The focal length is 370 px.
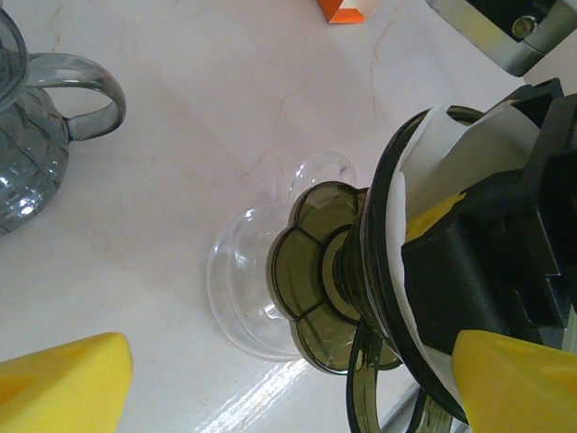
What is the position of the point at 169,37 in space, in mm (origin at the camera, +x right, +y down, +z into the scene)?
(-89, -134, 270)

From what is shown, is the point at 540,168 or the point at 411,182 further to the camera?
the point at 411,182

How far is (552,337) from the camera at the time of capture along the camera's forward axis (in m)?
0.11

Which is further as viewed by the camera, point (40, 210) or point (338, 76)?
point (338, 76)

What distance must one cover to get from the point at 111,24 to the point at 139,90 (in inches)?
2.01

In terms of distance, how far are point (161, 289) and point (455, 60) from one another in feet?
1.42

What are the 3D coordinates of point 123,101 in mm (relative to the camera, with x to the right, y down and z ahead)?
(-85, -59, 185)

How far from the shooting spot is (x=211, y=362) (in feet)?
0.77

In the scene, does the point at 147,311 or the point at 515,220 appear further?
the point at 147,311

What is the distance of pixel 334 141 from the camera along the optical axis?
0.33m

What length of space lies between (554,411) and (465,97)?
0.45 meters

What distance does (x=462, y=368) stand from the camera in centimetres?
9.1

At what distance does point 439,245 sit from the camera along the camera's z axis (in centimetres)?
10.7

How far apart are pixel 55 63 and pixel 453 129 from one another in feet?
0.53

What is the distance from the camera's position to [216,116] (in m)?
0.28

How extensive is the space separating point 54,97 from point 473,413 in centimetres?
26.5

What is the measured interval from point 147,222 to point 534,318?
0.687 ft

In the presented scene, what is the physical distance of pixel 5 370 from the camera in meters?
0.07

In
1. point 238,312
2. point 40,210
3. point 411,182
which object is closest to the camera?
point 411,182

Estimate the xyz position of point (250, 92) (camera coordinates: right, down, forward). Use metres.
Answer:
(-0.031, -0.100, 0.295)

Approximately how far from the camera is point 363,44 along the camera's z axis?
37.4cm

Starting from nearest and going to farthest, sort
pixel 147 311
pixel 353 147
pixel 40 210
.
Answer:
1. pixel 40 210
2. pixel 147 311
3. pixel 353 147

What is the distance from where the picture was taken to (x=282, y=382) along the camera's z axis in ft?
0.84
